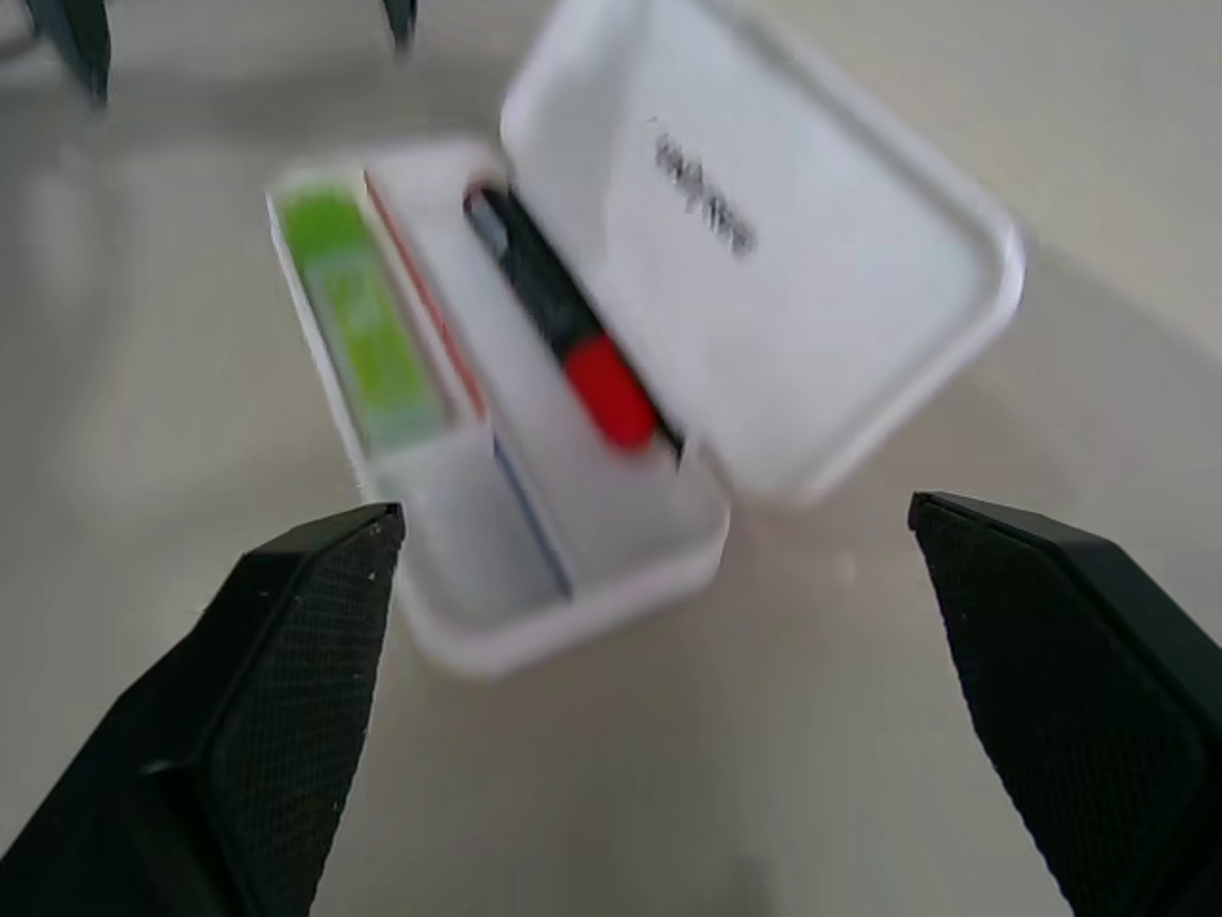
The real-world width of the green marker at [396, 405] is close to 1 inch.
